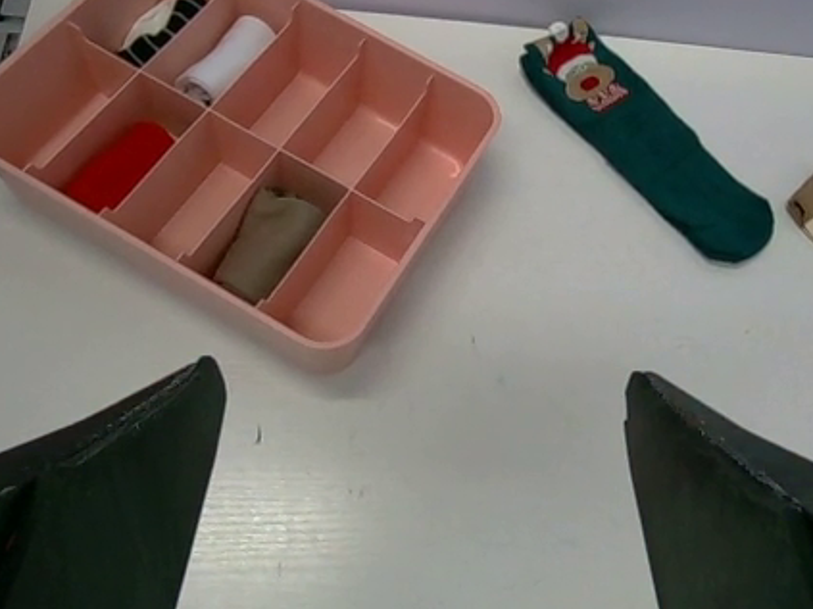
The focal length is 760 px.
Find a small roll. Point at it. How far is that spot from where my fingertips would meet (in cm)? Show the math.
Where the fingertips would meet: pixel (422, 384), depth ≈ 14.9 cm
Small roll: pixel (248, 35), depth ≈ 57.2 cm
Forward = object depth − fingertip depth = 57.2 − 14.9 = 42.3 cm
Right of the fingertips ≈ -15.0 cm
Down from the fingertips ≈ -21.6 cm
Distance = √(forward² + right² + down²) = √(42.3² + (-15.0)² + (-21.6)²) = 49.8 cm
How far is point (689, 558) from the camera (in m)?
0.109
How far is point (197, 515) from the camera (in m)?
0.136
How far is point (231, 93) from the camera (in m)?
0.545
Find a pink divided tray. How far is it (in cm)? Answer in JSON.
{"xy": [337, 118], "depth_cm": 59.6}
